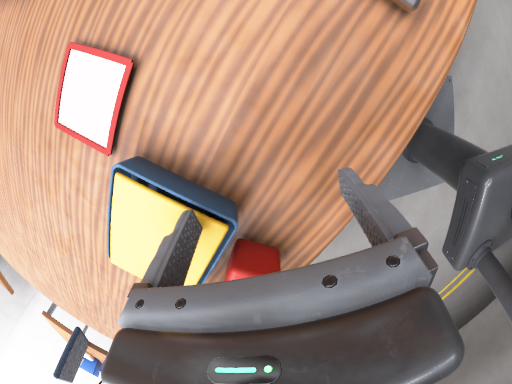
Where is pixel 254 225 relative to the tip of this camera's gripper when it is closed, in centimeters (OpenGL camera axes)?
(-0.8, -2.7, -6.2)

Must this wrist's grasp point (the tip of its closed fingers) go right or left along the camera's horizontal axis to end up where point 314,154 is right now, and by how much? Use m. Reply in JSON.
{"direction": "right", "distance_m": 0.043}

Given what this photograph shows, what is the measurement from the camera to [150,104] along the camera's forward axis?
16.0cm

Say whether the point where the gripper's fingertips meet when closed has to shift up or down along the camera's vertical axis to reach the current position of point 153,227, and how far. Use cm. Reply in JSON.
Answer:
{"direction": "down", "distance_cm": 2.4}

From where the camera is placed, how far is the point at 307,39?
131 millimetres

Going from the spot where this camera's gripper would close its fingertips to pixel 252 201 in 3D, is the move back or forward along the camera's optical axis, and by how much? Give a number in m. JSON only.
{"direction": "forward", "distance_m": 0.048}

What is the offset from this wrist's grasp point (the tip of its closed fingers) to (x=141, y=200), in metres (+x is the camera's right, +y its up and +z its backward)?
(-0.100, 0.000, -0.003)

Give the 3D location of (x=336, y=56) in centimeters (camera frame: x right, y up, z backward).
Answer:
(6.2, 10.5, -13.5)

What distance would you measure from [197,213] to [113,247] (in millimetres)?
119

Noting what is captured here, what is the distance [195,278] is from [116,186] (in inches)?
4.65

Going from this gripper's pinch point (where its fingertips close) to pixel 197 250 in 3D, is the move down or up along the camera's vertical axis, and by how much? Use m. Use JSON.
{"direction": "down", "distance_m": 0.045}

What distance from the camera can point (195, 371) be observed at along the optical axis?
0.135 ft

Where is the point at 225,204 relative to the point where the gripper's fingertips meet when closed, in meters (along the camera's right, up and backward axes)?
(-0.033, -0.004, -0.030)

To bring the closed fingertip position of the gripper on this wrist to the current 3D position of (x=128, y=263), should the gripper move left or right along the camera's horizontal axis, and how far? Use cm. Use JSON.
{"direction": "left", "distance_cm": 14.9}

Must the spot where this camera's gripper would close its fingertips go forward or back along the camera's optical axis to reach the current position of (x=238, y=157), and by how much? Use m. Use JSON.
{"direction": "forward", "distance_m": 0.027}

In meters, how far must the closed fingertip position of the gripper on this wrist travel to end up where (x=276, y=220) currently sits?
0.063

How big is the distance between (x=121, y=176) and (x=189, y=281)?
0.414 ft

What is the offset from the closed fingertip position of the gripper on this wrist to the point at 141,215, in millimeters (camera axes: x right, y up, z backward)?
(-105, -13, -11)

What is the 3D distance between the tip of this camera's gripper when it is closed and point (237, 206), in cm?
5.8

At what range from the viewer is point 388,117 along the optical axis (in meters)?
0.155
